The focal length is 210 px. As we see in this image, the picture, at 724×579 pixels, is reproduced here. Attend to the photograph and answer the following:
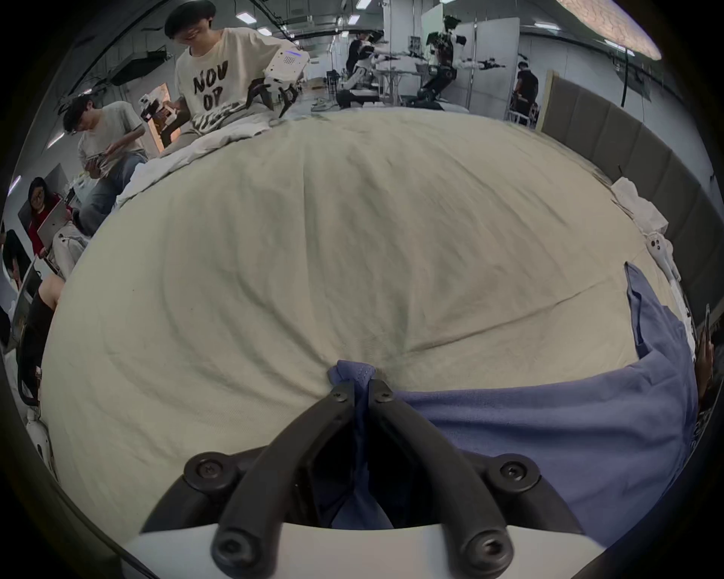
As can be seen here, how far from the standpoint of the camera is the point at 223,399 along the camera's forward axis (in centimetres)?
8.8

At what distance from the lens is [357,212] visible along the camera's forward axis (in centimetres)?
16.7

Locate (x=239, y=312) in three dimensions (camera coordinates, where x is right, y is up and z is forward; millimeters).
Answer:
(-76, -14, 117)

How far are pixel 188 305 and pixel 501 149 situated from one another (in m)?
0.520

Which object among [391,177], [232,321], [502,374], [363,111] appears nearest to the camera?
[502,374]

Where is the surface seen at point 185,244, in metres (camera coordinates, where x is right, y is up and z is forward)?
(-0.174, 0.045, 0.160)

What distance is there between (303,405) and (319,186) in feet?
0.626

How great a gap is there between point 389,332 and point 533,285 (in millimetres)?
114

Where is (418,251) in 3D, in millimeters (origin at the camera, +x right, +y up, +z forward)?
(38, 26, 141)

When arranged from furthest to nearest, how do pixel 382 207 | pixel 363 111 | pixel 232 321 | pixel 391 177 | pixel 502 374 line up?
1. pixel 363 111
2. pixel 391 177
3. pixel 382 207
4. pixel 232 321
5. pixel 502 374

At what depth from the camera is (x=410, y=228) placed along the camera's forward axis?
154mm

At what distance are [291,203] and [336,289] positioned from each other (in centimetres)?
10.9

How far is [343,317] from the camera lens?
11.5 cm

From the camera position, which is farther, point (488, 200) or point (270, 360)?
point (488, 200)

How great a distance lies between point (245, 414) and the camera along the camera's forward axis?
0.085m

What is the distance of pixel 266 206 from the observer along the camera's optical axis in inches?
7.14

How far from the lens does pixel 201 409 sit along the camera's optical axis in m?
0.083

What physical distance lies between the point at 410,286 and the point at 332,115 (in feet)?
1.920

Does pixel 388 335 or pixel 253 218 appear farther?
pixel 253 218

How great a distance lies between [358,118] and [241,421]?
0.574 metres

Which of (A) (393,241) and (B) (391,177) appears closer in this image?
(A) (393,241)

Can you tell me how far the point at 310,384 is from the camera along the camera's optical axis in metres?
0.095

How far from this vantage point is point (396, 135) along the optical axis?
0.987 feet
